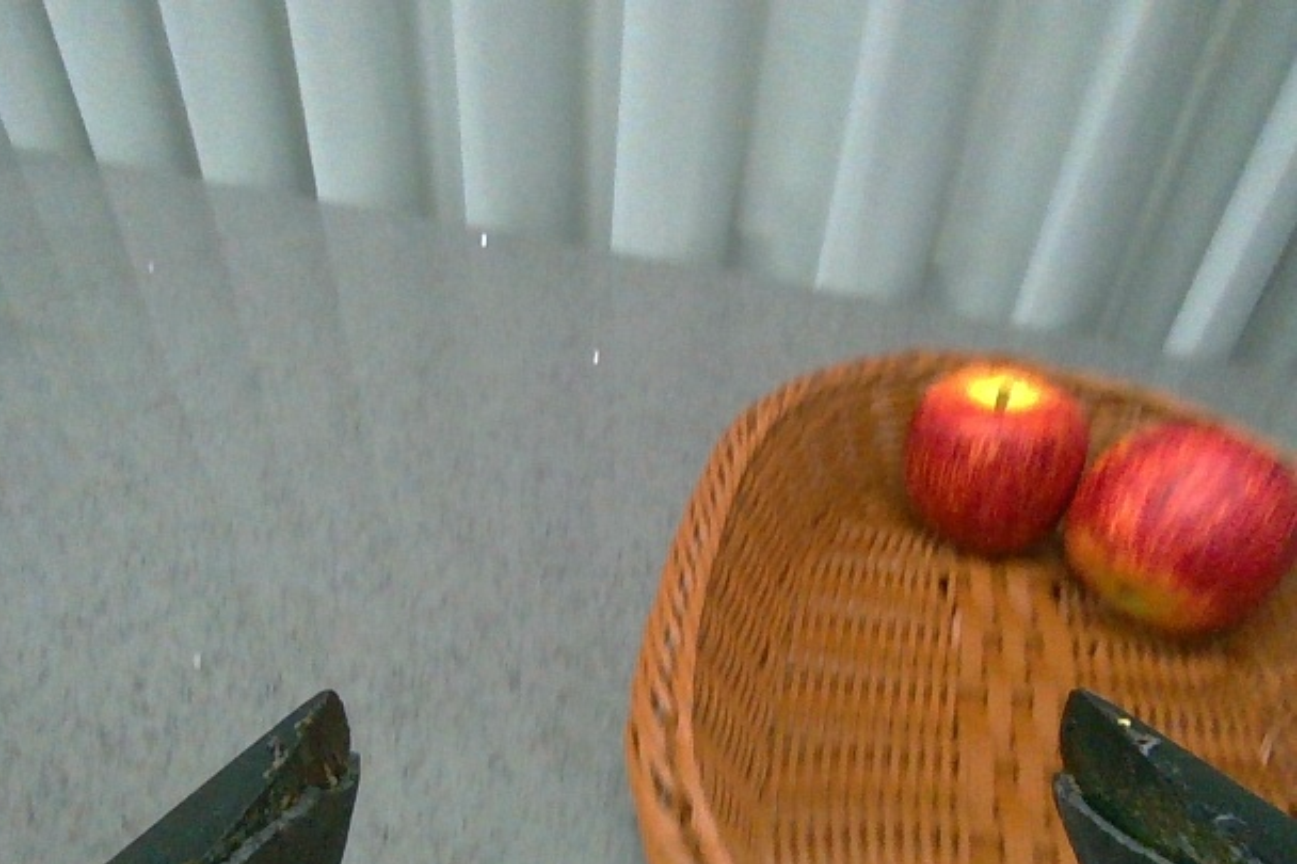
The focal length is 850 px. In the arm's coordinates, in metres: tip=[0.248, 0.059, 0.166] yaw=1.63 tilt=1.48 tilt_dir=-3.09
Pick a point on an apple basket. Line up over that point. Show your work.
Apple basket: at (854, 683)
Going straight down, the gripper lands: below the picture
Error right in the picture: about 0.080 m
Error up in the picture: about 0.140 m
Picture right, in the arm's axes = (cos(yaw), sin(yaw)) = (cos(1.63), sin(1.63)) = (-0.059, 0.998)
Picture up, in the arm's axes = (-sin(yaw), cos(yaw)) = (-0.998, -0.059)
Move = error right * picture right + error up * picture up = 0.080 * (-0.059, 0.998) + 0.140 * (-0.998, -0.059) = (-0.144, 0.072) m
New position = tip + move = (0.248, 0.059) + (-0.144, 0.072) = (0.104, 0.131) m
Distance to move = sqrt((-0.144)^2 + 0.072^2) = 0.161 m
Lined up before moving (within 0.02 m)? 0.161 >= 0.02, so no
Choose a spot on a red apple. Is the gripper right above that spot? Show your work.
Red apple: at (1180, 523)
Going straight down, the gripper lands: below the picture
Error right in the picture: about 0.182 m
Error up in the picture: about 0.157 m
Picture right, in the arm's axes = (cos(yaw), sin(yaw)) = (cos(1.63), sin(1.63)) = (-0.059, 0.998)
Picture up, in the arm's axes = (-sin(yaw), cos(yaw)) = (-0.998, -0.059)
Move = error right * picture right + error up * picture up = 0.182 * (-0.059, 0.998) + 0.157 * (-0.998, -0.059) = (-0.167, 0.172) m
New position = tip + move = (0.248, 0.059) + (-0.167, 0.172) = (0.081, 0.231) m
Distance to move = sqrt((-0.167)^2 + 0.172^2) = 0.240 m
Lined up (within 0.02 m)? 0.240 >= 0.02, so no
